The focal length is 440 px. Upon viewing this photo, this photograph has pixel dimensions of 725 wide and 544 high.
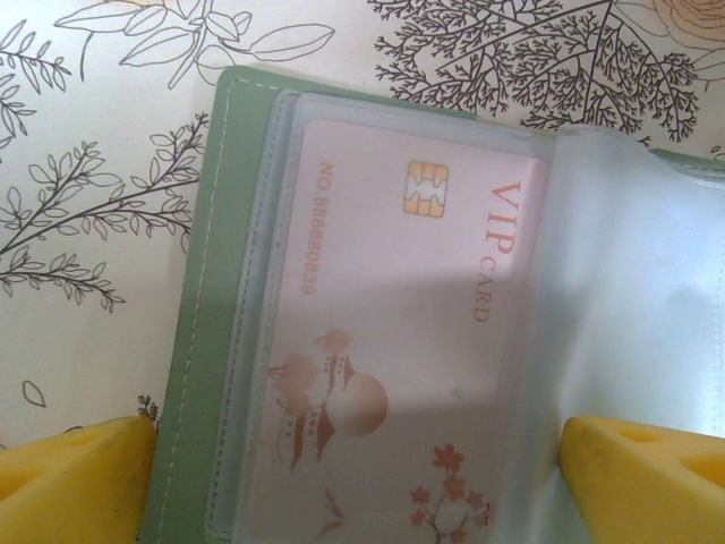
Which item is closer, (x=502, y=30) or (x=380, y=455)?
(x=380, y=455)

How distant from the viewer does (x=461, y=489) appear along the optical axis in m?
0.090

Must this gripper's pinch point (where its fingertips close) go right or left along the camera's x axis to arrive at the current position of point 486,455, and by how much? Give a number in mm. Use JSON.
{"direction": "right", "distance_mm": 23}

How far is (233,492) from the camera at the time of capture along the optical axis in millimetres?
89

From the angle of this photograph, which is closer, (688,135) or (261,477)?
(261,477)

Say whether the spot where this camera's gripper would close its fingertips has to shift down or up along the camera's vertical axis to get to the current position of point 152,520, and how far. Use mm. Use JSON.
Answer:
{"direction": "down", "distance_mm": 17}

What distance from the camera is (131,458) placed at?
80 mm

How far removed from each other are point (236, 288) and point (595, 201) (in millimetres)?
79

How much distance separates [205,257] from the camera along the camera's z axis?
0.310 feet

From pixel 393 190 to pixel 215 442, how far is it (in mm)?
63

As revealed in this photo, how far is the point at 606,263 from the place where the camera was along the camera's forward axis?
0.310 ft

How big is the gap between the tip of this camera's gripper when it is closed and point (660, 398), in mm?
64

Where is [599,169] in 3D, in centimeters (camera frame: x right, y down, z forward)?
(5.1, -2.2, 9.5)

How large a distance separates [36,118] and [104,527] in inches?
3.48

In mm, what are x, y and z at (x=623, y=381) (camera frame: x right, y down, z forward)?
(56, 24, 95)

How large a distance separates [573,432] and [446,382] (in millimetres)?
29

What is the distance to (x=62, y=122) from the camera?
100mm

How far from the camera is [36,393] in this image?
9.5cm

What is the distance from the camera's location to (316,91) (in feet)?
0.340

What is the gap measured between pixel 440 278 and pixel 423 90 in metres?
0.048

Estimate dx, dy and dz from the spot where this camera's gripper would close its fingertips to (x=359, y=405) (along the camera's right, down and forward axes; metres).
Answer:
(-0.003, -0.008, -0.005)

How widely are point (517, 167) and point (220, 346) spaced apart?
0.074 meters

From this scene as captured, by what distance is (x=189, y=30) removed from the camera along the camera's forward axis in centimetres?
10.4

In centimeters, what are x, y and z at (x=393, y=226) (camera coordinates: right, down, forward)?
(0.6, -1.0, 9.1)

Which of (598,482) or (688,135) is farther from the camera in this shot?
(688,135)
